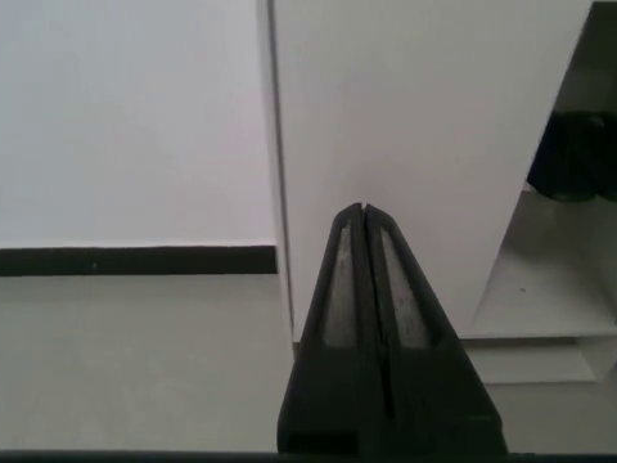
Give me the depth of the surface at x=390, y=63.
37.6 cm
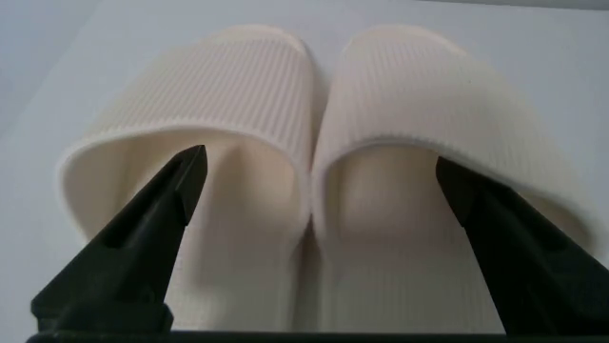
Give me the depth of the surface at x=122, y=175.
14.3 cm
